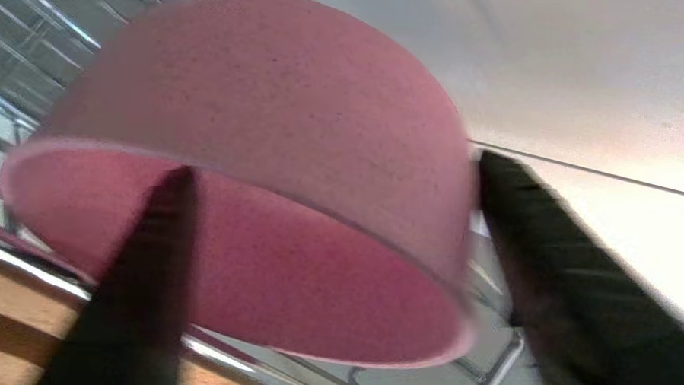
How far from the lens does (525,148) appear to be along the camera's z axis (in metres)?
0.315

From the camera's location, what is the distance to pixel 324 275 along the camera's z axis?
166 millimetres

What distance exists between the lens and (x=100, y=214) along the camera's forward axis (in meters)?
0.137

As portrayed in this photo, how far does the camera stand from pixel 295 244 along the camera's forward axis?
0.171m

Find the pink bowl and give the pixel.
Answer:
(265, 161)
